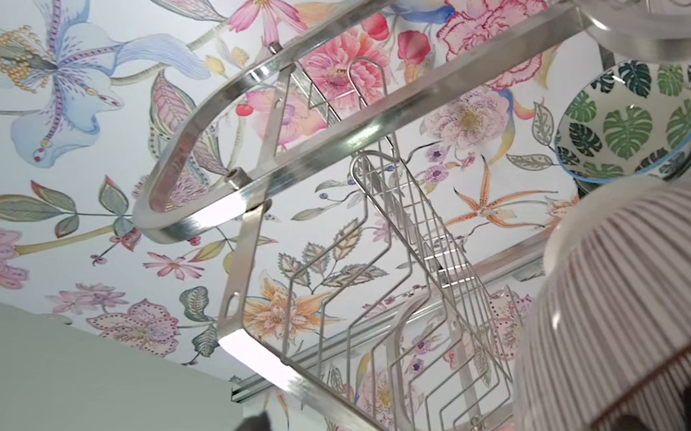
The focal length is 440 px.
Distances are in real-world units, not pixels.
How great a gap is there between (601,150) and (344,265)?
509 millimetres

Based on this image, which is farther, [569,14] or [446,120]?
[446,120]

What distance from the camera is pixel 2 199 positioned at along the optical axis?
2.020 ft

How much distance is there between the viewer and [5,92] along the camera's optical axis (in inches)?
20.11

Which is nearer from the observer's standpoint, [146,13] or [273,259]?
[146,13]

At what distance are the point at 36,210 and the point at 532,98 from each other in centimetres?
65.1

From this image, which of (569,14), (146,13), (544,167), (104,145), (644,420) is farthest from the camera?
(544,167)

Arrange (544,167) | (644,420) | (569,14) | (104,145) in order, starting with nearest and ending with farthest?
(644,420)
(569,14)
(104,145)
(544,167)

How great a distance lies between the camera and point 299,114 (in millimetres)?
562

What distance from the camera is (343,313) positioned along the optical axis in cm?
90.9

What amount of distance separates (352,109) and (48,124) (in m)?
0.323

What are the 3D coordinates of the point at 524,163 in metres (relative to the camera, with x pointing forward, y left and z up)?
(0.655, -0.286, 0.078)

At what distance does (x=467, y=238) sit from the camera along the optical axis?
78.0 centimetres

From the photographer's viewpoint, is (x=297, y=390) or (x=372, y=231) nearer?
(x=297, y=390)

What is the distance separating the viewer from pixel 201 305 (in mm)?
833

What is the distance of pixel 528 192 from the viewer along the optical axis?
707 millimetres

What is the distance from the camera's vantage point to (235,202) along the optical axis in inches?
9.08

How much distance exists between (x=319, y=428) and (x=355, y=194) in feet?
1.649

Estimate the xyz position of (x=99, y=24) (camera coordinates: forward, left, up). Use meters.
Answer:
(0.464, 0.226, 0.171)

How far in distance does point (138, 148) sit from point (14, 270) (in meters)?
0.282

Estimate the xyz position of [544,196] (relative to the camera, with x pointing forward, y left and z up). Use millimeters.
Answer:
(715, -350, 32)

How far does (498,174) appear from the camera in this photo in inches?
26.24

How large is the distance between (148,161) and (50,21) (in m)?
0.173
